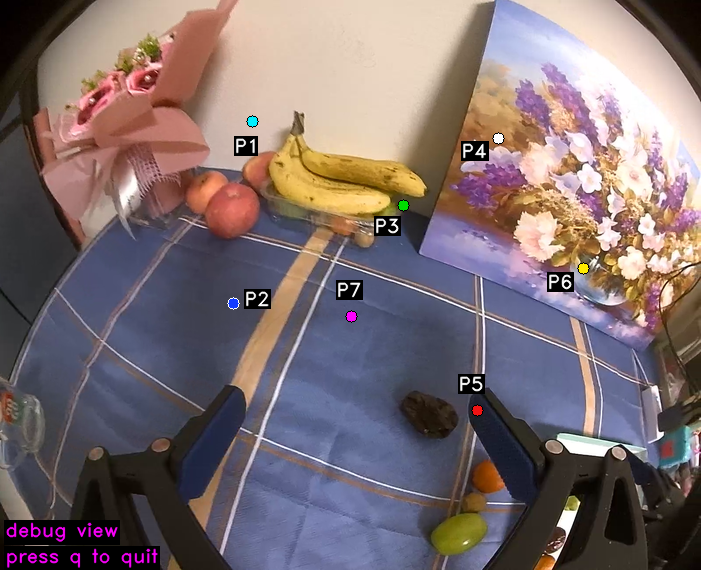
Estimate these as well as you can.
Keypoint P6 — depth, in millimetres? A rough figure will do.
295 mm
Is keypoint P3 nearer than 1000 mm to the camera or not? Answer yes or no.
Yes
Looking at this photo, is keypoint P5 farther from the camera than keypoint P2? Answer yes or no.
No
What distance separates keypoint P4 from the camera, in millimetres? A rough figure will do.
235 mm
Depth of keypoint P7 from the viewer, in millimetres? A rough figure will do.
291 mm
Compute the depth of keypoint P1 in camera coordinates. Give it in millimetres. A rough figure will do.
350 mm
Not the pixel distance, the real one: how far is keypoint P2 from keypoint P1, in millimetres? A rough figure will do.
321 mm
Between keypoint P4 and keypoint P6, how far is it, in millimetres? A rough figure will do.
236 mm
